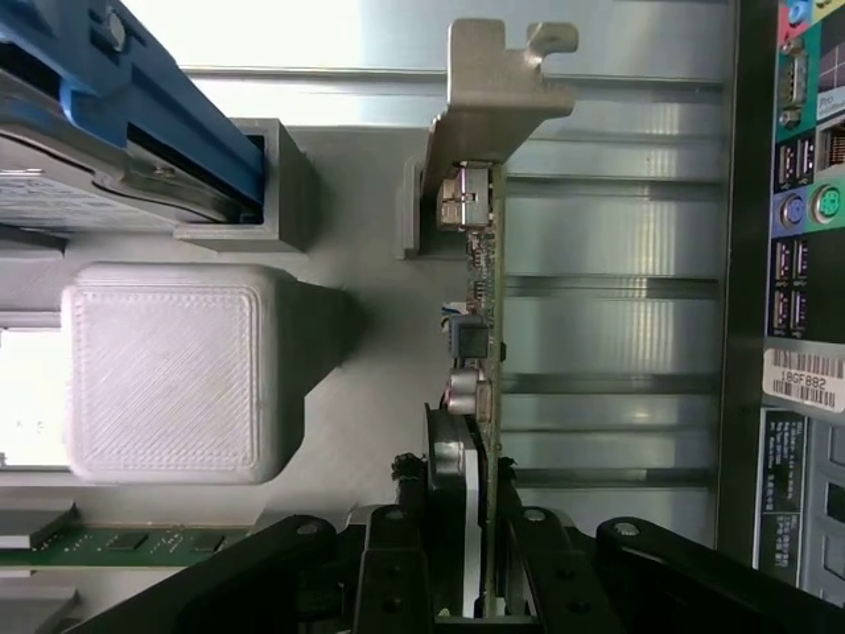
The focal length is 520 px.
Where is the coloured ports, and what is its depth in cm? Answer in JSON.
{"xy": [798, 204], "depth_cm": 18.0}
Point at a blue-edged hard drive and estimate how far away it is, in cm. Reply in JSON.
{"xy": [79, 184], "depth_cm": 10.6}
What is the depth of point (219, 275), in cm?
6.4
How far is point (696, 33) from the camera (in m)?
0.203
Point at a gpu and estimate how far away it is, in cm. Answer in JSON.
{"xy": [485, 329], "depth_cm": 13.6}
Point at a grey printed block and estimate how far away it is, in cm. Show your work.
Position in the image: (160, 382)
Edges: (210, 264), (210, 484)
Size in pixels = 484 − 264 = 220 px
Real size ≈ 2.7 cm
Depth = focal length × real size / size in pixels = 520 × 2.7 / 220 = 6.4 cm
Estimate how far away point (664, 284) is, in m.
0.208
